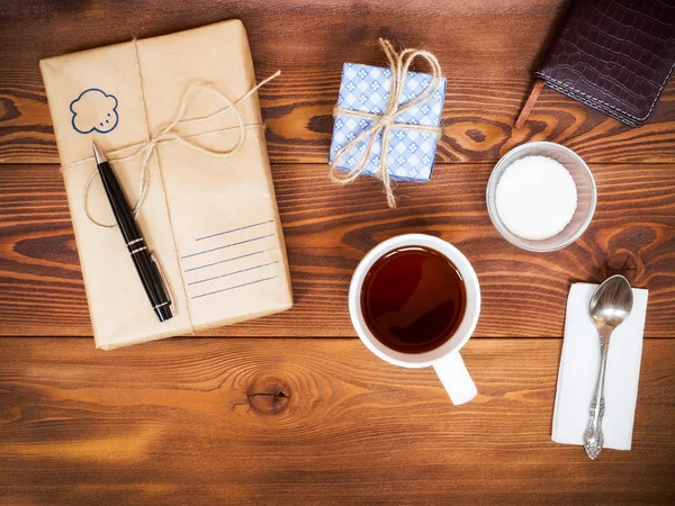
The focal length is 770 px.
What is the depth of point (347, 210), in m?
0.600
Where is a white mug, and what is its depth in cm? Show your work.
Location: (450, 346)
Edge pixels: (387, 241), (466, 400)
Size in the image = sqrt((466 - 387)**2 + (400 - 241)**2) = 178 px
Real size ~ 12.6 cm
Depth = focal length * real size / size in the image = 770 * 12.6 / 178 = 54.5 cm
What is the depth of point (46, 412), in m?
0.613
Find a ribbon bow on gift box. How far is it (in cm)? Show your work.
Location: (388, 117)
Edge pixels: (348, 182), (422, 52)
Size in the image = sqrt((422 - 348)**2 + (182 - 52)**2) = 150 px
Real size ~ 10.6 cm
Depth = focal length * real size / size in the image = 770 * 10.6 / 150 = 54.4 cm
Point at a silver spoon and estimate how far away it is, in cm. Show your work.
Location: (604, 322)
Edge pixels: (591, 457), (618, 274)
Size in the image = sqrt((618 - 591)**2 + (457 - 274)**2) = 185 px
Real size ~ 14.1 cm
Depth = focal length * real size / size in the image = 770 * 14.1 / 185 = 58.7 cm
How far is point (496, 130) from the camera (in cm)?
59.8
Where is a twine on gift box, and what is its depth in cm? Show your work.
Location: (173, 137)
Edge pixels: (83, 198), (279, 74)
Size in the image = sqrt((279 - 83)**2 + (198 - 74)**2) = 232 px
Real size ~ 16.7 cm
Depth = focal length * real size / size in the image = 770 * 16.7 / 232 = 55.4 cm
